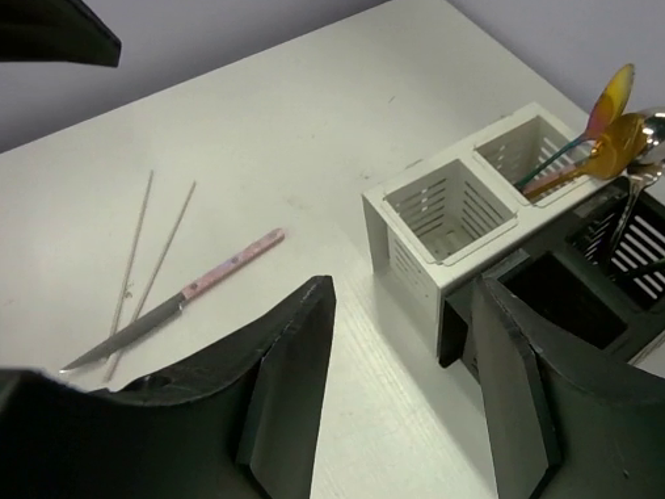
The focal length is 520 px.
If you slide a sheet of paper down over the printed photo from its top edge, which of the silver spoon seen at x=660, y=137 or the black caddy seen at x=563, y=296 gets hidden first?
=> the silver spoon
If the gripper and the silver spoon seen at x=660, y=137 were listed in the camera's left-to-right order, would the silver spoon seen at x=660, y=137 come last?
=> yes
